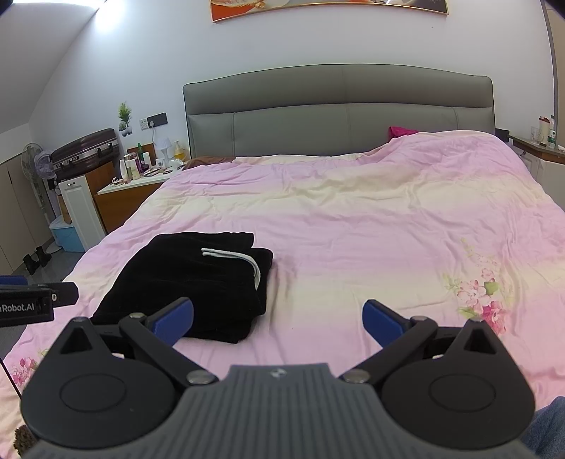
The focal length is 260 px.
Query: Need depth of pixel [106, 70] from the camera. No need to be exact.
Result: about 135 cm
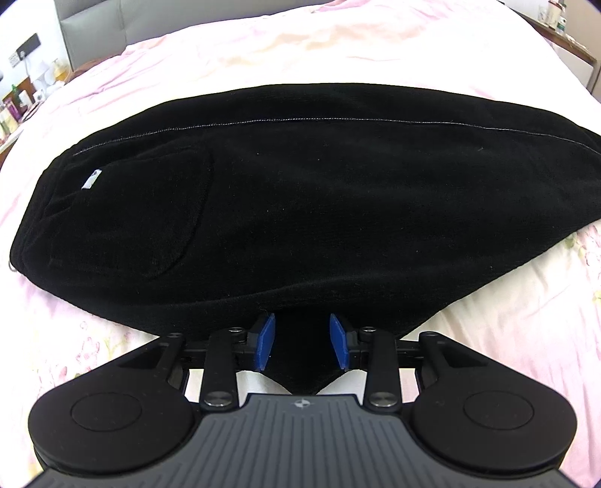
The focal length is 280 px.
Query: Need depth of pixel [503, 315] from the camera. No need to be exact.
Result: about 17 cm
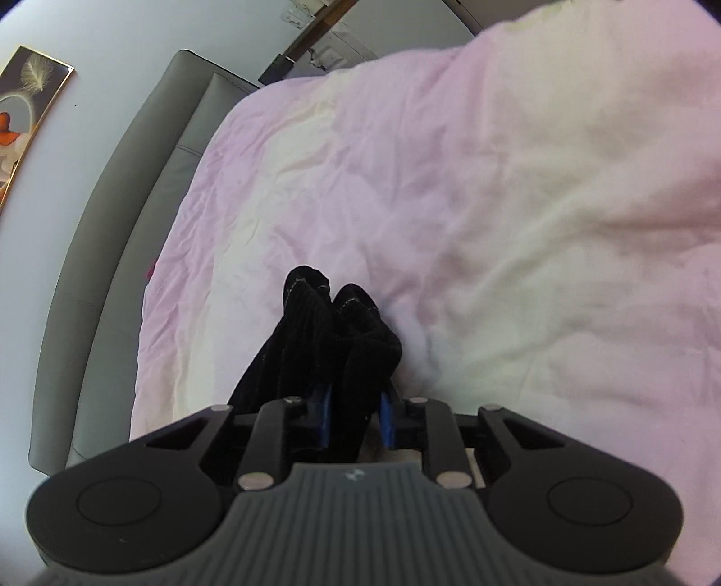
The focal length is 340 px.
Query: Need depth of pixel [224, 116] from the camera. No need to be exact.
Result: about 87 cm
